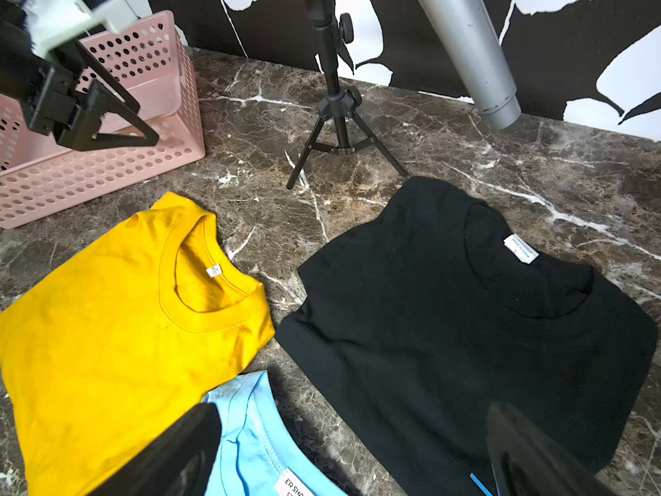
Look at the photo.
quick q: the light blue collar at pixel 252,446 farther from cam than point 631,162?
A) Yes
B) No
B

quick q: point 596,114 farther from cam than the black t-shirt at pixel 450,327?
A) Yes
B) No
A

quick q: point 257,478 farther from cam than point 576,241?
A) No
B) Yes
A

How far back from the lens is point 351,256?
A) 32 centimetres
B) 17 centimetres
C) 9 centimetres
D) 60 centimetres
A

